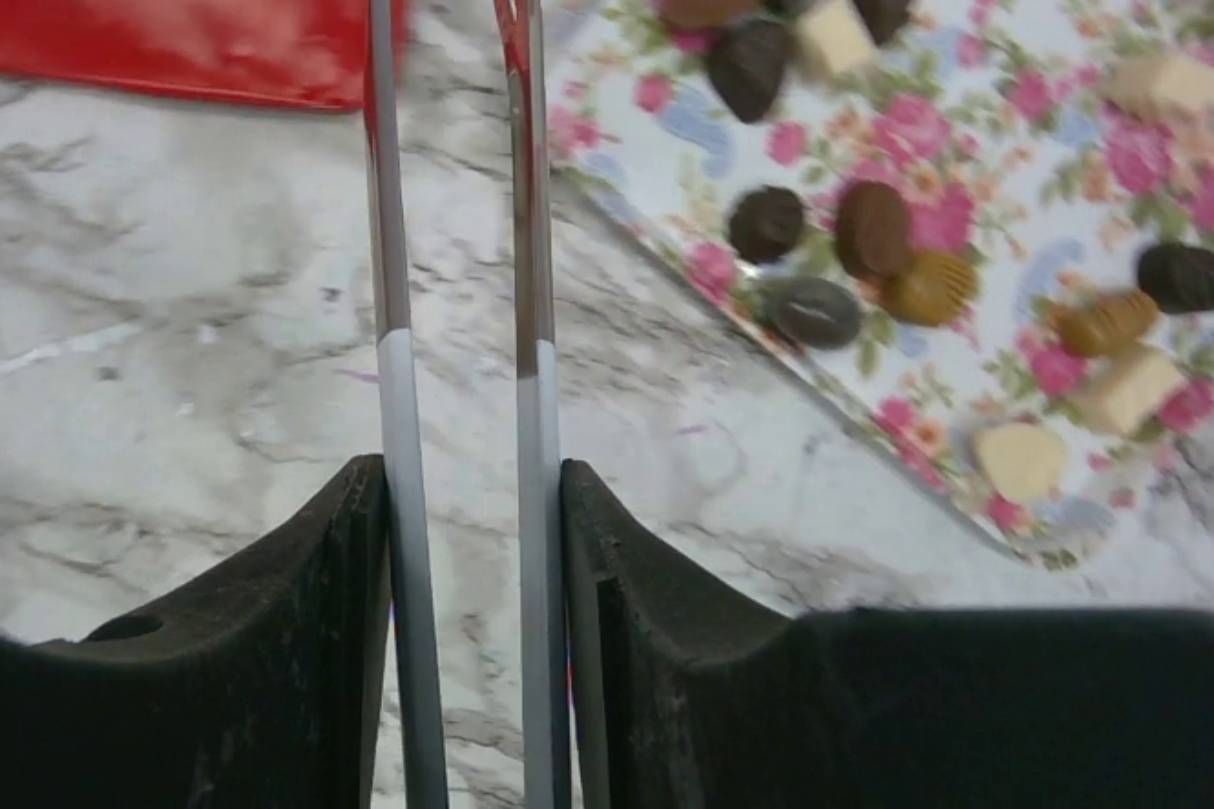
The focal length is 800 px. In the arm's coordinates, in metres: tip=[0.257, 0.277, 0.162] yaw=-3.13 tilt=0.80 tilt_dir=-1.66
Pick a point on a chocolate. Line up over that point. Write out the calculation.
Chocolate: at (1180, 271)
Going straight down, the gripper lands at: (452, 396)
Error right in the picture ≈ 0.282 m
Error up in the picture ≈ 0.045 m
Picture right, in the arm's axes = (cos(yaw), sin(yaw)) = (cos(-3.13), sin(-3.13)) = (-1.000, -0.012)
Picture up, in the arm's axes = (-sin(yaw), cos(yaw)) = (0.012, -1.000)
Move = error right * picture right + error up * picture up = 0.282 * (-1.000, -0.012) + 0.045 * (0.012, -1.000) = (-0.281, -0.048) m
Target = tip + move = (0.257, 0.277) + (-0.281, -0.048) = (-0.024, 0.229) m
Distance to move = sqrt((-0.281)^2 + (-0.048)^2) = 0.285 m
Already lined up (within 0.02 m)? 0.285 >= 0.02, so no
